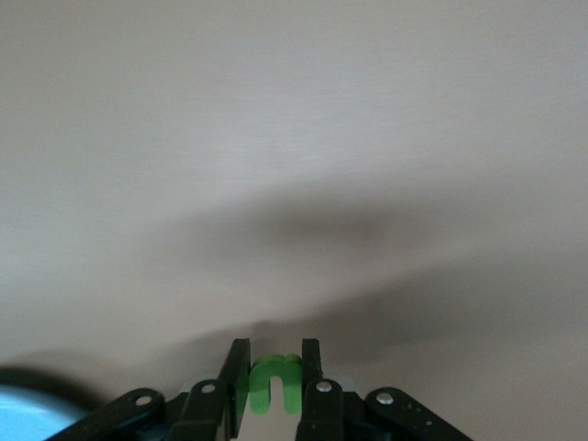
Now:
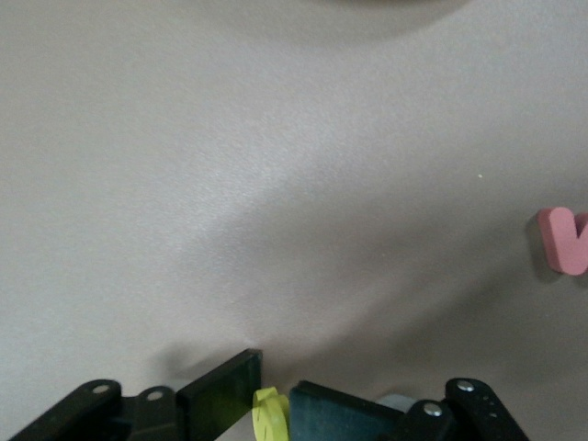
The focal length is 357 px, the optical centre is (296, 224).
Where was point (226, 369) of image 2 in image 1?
on the gripper
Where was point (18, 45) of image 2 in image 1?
[518, 24]
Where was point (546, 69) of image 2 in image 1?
out of view
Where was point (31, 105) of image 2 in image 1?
[509, 82]
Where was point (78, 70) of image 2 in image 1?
[566, 63]
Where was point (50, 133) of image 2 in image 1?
[516, 112]
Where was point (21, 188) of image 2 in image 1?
[471, 153]
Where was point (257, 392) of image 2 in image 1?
moved
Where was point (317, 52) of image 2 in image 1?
out of view
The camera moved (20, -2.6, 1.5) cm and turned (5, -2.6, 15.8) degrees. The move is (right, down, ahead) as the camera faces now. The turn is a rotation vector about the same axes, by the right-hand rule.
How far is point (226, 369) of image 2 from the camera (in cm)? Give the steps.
Same point in image 1: it moves with the camera, so can't triangulate
Estimated depth ~ 13.0 cm
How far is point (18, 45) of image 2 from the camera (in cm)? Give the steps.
Same point in image 1: (518, 24)
Lens distortion: small
Corrected for the turn = (518, 24) rotated by (-5, 2.6, -15.8) degrees = (471, 6)
Disparity in x = 471 - 18 = 453 px
Pixels from centre = 471 - 296 = 175 px
Depth = (focal length * move right - pixels from centre * move ahead) / disparity = (357 * 20 - 175 * 1.5) / 453 = (7140 - 262.5) / 453 = 6877.5 / 453 = 15.2 cm
